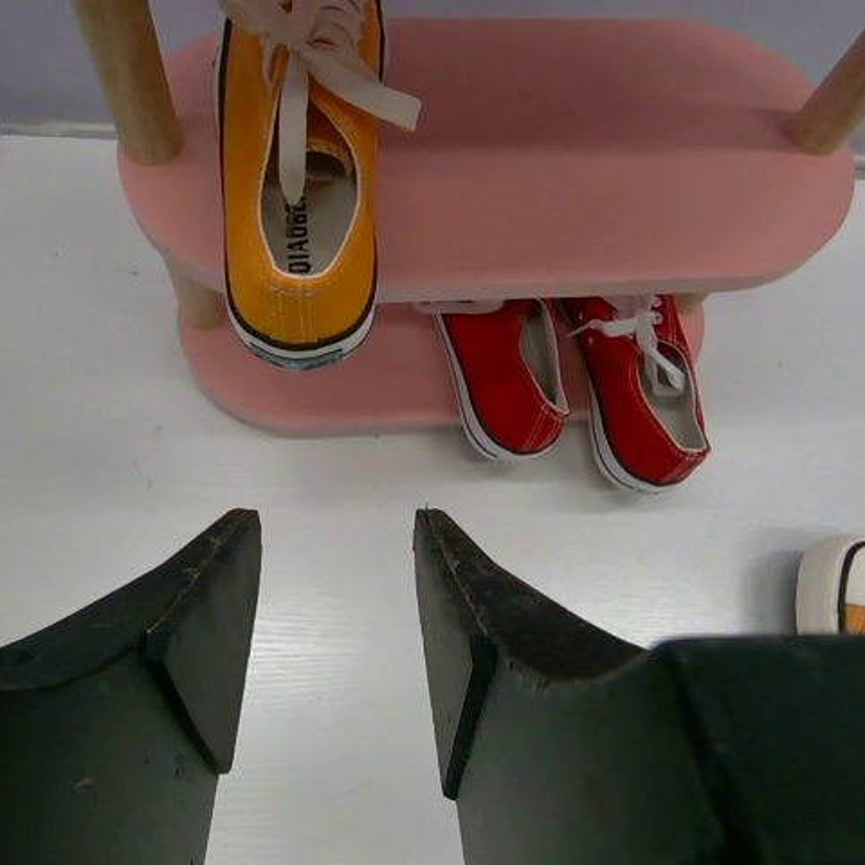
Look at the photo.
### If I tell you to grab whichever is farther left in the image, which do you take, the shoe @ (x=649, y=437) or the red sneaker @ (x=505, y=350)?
The red sneaker

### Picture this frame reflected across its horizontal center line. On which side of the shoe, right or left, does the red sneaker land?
Left

